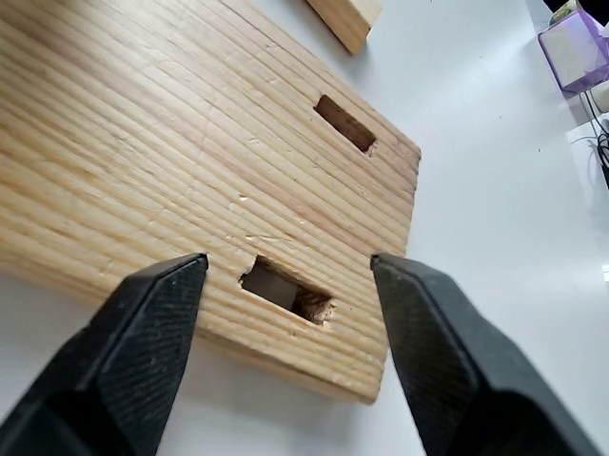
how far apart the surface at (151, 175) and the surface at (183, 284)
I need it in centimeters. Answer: 3.9
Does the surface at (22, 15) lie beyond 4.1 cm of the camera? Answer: yes
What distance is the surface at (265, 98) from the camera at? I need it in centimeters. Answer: 11.9
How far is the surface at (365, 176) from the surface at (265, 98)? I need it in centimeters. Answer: 5.6
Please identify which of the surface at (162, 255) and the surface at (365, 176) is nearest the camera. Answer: surface at (162, 255)
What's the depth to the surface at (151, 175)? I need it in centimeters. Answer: 9.3
